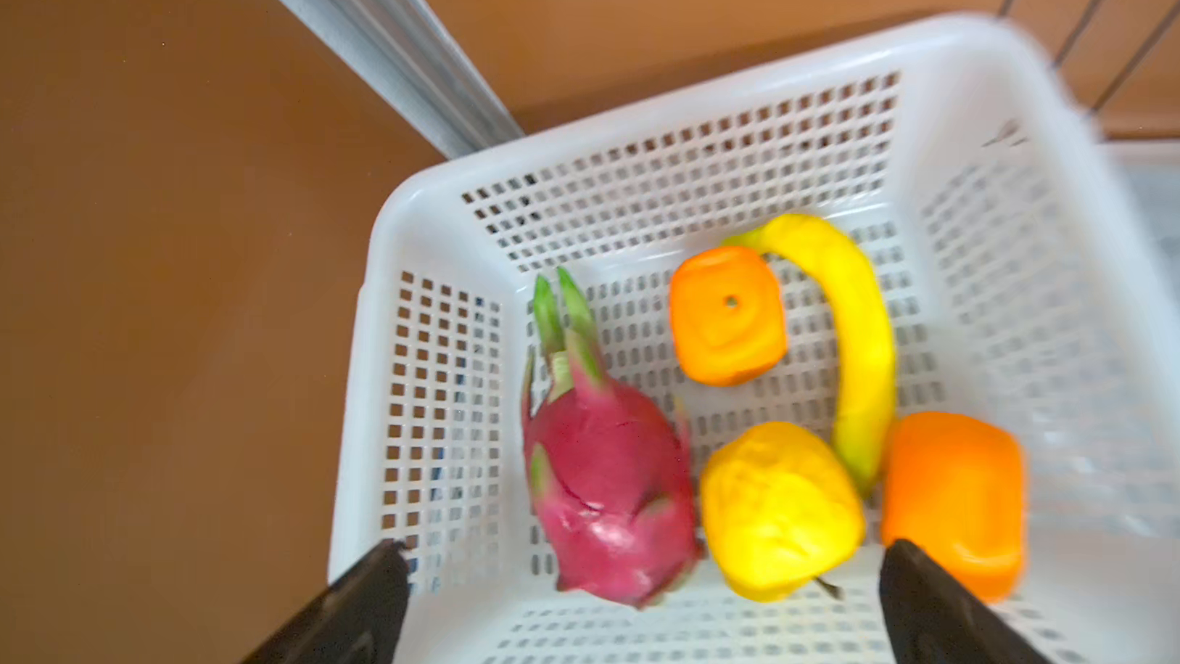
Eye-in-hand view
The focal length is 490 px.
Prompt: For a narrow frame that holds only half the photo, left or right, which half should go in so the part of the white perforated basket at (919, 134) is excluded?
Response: Left

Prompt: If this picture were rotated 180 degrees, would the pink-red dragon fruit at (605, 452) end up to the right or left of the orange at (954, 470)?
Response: Right

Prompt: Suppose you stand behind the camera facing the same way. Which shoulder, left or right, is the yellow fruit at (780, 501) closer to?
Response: Right

